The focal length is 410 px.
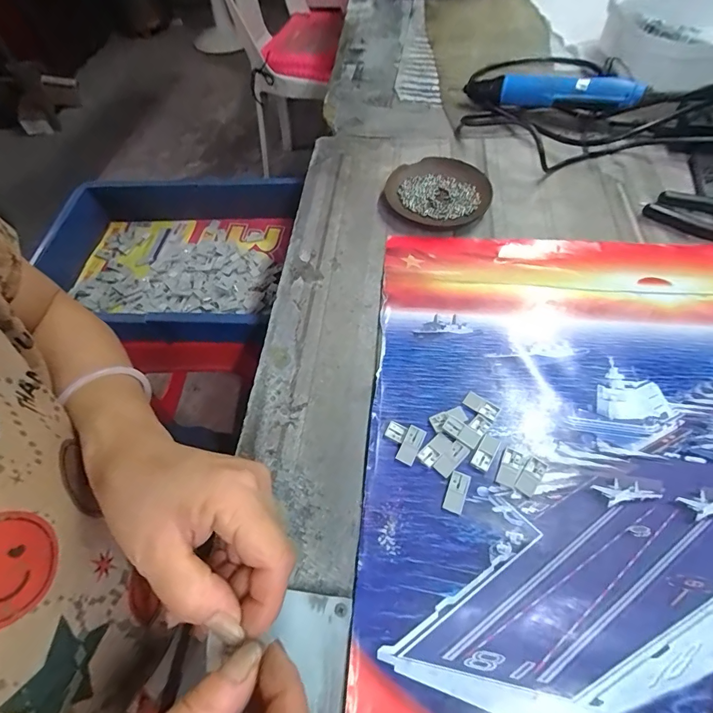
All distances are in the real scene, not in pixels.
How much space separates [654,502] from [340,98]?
63.1cm

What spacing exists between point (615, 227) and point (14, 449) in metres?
0.538

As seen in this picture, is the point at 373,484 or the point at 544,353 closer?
the point at 373,484

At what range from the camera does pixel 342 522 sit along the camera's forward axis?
0.939ft

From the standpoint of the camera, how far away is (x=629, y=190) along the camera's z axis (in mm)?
460

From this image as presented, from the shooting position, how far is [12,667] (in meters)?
0.178

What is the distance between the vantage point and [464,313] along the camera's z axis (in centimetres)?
37.7

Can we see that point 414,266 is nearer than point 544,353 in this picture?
No

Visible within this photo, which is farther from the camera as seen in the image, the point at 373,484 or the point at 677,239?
the point at 677,239

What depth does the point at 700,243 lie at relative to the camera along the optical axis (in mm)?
416

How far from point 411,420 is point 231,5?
4.257 ft

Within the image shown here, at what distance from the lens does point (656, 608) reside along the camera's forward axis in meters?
0.252

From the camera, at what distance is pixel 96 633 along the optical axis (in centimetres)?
22.4

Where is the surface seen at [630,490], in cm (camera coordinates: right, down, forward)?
(19.5, 9.5, 28.9)

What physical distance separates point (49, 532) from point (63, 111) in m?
2.606

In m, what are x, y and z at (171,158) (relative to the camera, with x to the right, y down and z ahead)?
(-0.827, -0.885, 1.820)

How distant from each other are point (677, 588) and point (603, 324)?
20.5 cm

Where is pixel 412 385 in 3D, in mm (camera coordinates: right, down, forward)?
(47, 25, 341)

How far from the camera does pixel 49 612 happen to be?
0.196 metres

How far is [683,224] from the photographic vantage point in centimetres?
42.7

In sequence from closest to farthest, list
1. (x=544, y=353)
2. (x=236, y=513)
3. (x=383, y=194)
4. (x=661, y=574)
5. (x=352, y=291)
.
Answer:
1. (x=236, y=513)
2. (x=661, y=574)
3. (x=544, y=353)
4. (x=352, y=291)
5. (x=383, y=194)

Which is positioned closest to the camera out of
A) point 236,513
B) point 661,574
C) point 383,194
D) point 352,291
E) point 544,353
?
point 236,513

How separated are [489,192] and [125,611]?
0.488 metres
